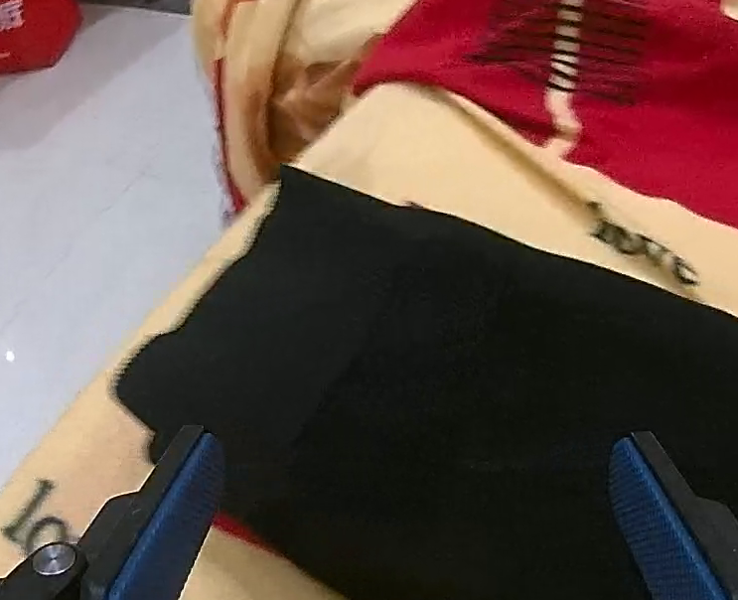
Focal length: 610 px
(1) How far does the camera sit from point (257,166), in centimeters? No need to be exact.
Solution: 47 cm
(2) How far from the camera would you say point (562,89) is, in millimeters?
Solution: 317 mm
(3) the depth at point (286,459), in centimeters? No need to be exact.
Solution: 15 cm
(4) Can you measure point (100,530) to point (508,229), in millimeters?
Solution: 206 mm
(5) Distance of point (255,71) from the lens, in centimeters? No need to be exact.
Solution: 42 cm
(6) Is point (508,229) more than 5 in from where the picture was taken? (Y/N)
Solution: Y
